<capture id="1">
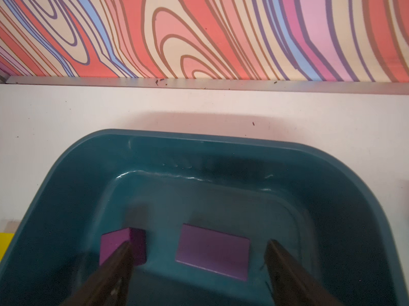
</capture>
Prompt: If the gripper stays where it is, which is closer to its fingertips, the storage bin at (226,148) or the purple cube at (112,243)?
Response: The storage bin.

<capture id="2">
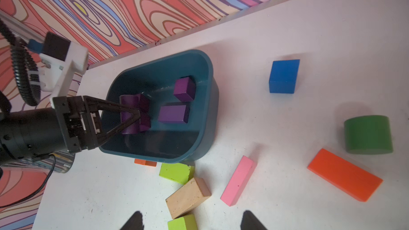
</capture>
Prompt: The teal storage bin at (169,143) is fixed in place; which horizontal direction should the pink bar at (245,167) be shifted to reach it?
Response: Left.

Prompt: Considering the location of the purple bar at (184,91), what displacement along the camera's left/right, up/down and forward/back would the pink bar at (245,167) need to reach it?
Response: Left 81 mm, up 109 mm, forward 78 mm.

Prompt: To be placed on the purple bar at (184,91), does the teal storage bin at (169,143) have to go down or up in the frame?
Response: Up.

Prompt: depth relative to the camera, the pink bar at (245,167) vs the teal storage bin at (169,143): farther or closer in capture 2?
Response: Closer.

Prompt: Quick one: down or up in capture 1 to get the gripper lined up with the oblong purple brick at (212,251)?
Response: Down.

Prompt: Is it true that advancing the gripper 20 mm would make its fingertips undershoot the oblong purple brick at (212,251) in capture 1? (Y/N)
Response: Y.

